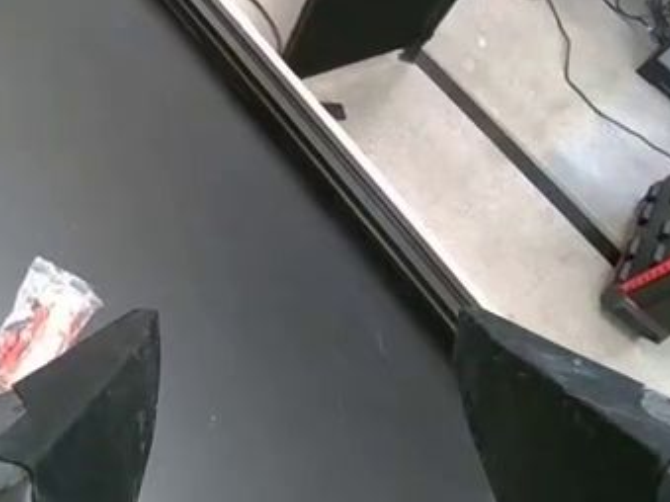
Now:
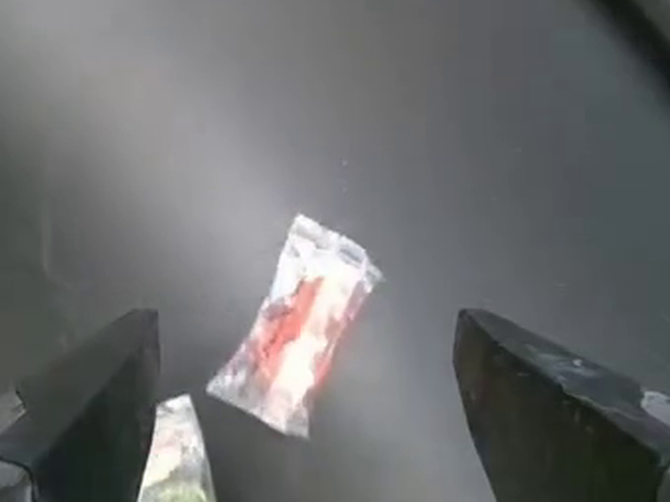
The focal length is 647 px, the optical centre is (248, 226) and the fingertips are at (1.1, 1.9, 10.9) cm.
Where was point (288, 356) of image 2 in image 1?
[23, 361]
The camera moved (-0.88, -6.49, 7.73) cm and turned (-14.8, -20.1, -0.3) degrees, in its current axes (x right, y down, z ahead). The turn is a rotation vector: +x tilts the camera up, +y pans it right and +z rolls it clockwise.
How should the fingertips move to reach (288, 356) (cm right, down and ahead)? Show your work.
Same point in image 1: (23, 361)
Lens distortion: small
With the camera's turn undone = (23, 361) rotated by (14.8, 20.1, 0.3) degrees = (261, 187)
Parallax in y = 187 - 356 = -169 px
Pixels from centre = 187 - 226 = -39 px
Depth = (focal length × move down - pixels from centre × move ahead) / parallax = (647 × (-6.49) - (-39) × 7.73) / (-169) = (-4199.03 - (-301.47)) / (-169) = -3897.56 / (-169) = 23.1 cm
Right of the camera = (x - centre x) × depth / focal length = (288 - 248) × 23.1 / 647 = 1.4 cm
Down from the camera = (y - centre y) × depth / focal length = (356 - 226) × 23.1 / 647 = 4.6 cm
From the fingertips = (right, down, depth) - fingertips = (1.4, 4.6, 23.1) - (1.1, 1.9, 10.9) = (0.3, 2.7, 12.2) cm
Would closing now pinch that exact spot? no
